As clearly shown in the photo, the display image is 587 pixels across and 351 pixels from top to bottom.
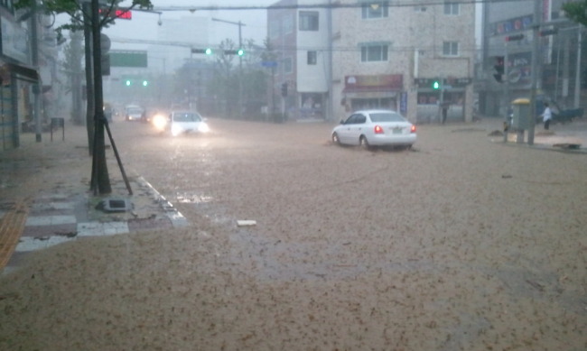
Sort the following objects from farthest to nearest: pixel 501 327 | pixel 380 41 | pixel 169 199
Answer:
pixel 380 41
pixel 169 199
pixel 501 327

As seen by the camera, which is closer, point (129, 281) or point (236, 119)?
point (129, 281)

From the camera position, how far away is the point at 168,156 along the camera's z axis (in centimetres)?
2022

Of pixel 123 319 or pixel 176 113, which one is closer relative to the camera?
pixel 123 319

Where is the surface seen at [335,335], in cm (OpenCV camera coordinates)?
(34, 128, 477)

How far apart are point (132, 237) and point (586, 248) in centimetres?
584

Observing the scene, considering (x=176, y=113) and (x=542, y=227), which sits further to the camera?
(x=176, y=113)

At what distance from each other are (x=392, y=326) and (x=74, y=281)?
10.7 ft

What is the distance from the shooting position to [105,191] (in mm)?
11133

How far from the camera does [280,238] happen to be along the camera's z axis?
8.05 meters

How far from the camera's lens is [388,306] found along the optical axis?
5.45 meters

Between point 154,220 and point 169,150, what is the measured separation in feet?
46.4

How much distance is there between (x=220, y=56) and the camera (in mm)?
74562

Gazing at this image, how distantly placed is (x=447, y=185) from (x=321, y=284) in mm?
7392

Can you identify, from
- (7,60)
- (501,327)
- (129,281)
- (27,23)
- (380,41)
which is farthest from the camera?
(380,41)

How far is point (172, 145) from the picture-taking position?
82.4ft

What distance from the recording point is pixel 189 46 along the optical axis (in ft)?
140

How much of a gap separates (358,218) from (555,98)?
4710 centimetres

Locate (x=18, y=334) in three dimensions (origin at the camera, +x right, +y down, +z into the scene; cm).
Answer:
(-220, 127, 477)

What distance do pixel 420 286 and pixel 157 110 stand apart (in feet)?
180

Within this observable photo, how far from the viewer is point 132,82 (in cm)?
7362

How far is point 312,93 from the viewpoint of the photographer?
5450cm

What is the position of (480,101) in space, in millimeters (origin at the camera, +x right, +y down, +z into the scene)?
(19434, -7680, 61719)
